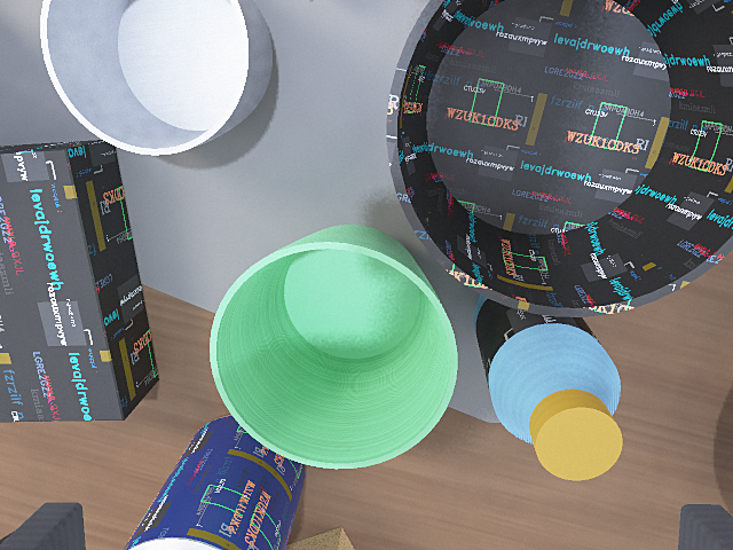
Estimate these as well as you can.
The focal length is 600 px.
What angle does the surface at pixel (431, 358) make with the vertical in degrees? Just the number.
9
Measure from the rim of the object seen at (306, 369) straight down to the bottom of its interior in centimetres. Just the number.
8.1
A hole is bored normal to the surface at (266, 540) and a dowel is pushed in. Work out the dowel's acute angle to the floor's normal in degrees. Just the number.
90
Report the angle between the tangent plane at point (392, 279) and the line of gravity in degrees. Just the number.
90
